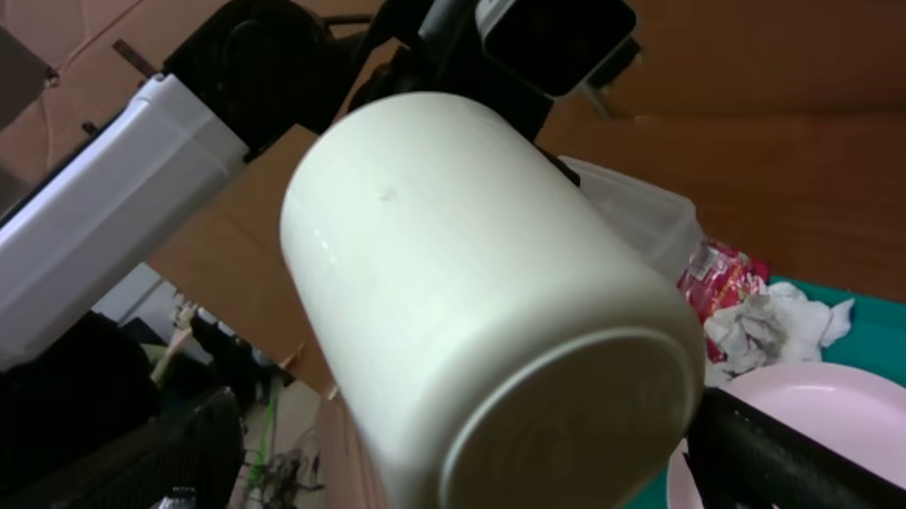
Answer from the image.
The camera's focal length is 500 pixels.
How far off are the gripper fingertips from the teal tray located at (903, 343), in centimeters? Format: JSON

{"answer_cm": 42.0}

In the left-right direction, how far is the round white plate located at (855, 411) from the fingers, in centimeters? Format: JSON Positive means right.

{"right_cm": 27.3}

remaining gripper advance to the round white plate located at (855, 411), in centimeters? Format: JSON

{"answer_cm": 19.4}

